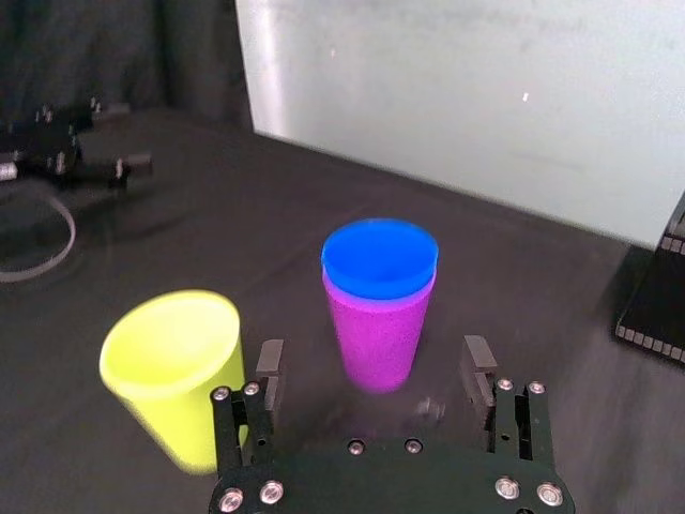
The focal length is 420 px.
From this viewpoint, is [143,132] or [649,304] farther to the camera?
[143,132]

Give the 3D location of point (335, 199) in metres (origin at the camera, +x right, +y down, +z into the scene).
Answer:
(-0.013, -0.073, 0.483)

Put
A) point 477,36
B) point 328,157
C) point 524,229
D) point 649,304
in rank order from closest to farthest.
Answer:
point 649,304
point 524,229
point 328,157
point 477,36

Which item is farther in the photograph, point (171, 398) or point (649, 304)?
point (649, 304)

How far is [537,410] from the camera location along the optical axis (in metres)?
0.147

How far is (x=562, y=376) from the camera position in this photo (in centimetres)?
27.4

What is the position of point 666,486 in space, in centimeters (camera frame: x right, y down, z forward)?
(16.5, 11.5, 21.6)

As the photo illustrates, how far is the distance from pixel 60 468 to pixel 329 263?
0.190m

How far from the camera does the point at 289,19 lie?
86.9 cm

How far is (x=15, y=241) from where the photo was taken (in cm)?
42.9

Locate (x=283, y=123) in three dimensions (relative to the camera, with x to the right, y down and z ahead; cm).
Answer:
(-15.7, -34.5, 103.7)

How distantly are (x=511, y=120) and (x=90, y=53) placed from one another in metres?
0.710

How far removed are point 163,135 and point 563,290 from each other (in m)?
0.627

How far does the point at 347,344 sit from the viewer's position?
250mm

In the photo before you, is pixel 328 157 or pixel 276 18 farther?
pixel 276 18

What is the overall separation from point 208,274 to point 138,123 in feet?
1.656

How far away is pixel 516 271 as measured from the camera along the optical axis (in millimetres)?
364

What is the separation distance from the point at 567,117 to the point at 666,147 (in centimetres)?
13.0

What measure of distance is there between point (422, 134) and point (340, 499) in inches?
29.89

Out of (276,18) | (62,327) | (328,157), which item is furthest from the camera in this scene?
(276,18)

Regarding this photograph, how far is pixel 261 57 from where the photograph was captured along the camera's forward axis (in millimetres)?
973

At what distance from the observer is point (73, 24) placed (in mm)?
676

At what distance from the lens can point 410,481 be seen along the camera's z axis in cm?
11.3
